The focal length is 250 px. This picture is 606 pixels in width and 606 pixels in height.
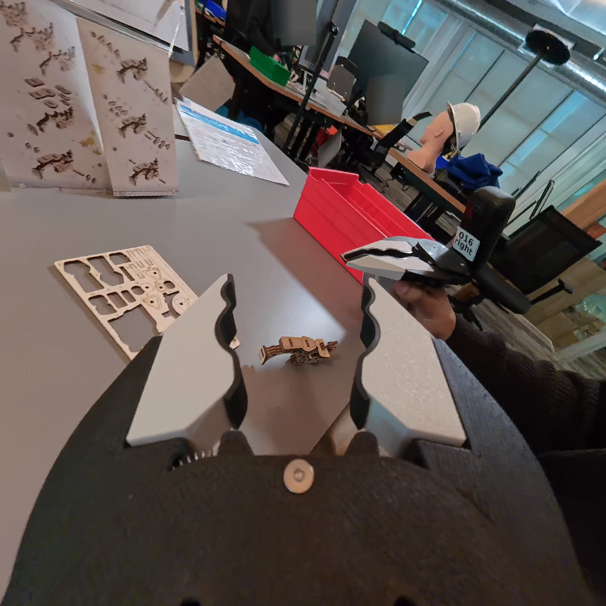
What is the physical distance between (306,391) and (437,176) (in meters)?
1.679

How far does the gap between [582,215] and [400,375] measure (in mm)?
2960

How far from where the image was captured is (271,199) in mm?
552

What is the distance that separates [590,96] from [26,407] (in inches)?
286.96

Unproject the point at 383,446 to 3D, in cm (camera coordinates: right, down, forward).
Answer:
(2.2, 3.9, 7.0)

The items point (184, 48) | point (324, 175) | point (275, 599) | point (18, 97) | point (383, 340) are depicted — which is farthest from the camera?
point (324, 175)

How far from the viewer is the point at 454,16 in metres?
4.951

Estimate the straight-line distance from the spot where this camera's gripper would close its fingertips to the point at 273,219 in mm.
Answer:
381

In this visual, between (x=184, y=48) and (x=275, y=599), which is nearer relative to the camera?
(x=275, y=599)

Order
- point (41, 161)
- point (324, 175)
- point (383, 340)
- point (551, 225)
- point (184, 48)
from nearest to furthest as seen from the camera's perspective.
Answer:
1. point (383, 340)
2. point (41, 161)
3. point (184, 48)
4. point (324, 175)
5. point (551, 225)

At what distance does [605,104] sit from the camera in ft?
13.623

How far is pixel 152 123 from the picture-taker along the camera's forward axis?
0.330 m

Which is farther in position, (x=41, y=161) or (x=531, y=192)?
(x=531, y=192)

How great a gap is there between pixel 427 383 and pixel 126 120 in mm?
419

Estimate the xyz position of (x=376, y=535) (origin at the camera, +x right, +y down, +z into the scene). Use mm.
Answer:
(12, 39, 43)

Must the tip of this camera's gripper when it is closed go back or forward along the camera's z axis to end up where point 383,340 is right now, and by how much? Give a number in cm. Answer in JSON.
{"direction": "back", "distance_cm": 6.3}

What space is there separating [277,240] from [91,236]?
261mm

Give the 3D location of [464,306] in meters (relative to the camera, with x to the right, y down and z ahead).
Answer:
(1.445, 0.035, 2.271)

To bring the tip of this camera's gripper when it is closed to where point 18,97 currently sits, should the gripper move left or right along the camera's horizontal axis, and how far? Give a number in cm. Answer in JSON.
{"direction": "left", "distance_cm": 26.7}

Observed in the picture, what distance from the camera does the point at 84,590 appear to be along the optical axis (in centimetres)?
3.8

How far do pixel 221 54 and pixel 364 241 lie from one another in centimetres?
272.5

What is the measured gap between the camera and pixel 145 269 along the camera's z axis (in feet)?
0.925

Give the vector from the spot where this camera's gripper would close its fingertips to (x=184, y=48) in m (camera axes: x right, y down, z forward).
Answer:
(-0.163, -0.336, 0.198)

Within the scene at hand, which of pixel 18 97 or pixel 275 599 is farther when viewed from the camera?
pixel 18 97

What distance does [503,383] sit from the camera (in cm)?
32.9

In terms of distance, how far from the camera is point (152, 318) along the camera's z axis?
0.824 ft

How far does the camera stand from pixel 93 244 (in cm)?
27.3
